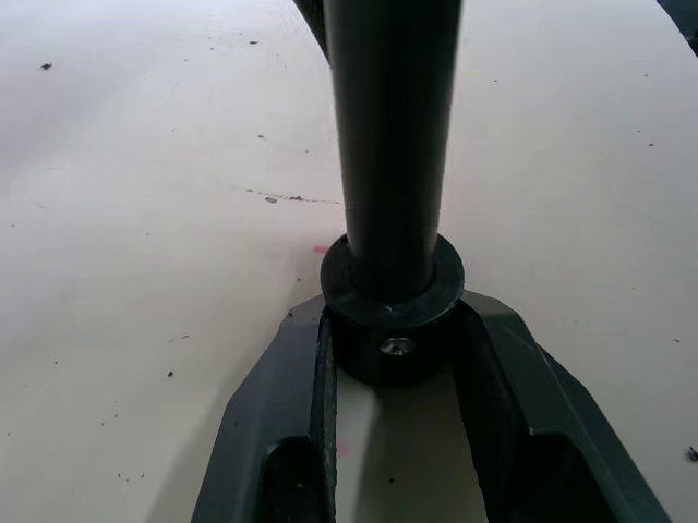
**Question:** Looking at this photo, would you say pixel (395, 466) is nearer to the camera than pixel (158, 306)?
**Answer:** yes

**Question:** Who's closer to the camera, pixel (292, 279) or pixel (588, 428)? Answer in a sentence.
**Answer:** That would be pixel (588, 428).

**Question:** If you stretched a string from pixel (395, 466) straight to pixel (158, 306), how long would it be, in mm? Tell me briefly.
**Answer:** About 71 mm, straight-line.

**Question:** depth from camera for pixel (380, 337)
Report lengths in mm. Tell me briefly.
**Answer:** Looks like 78 mm.

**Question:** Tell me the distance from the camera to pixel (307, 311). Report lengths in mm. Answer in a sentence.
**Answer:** Pixel (307, 311) sits about 84 mm away.

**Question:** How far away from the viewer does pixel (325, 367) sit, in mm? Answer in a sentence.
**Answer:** I'd estimate 71 mm.

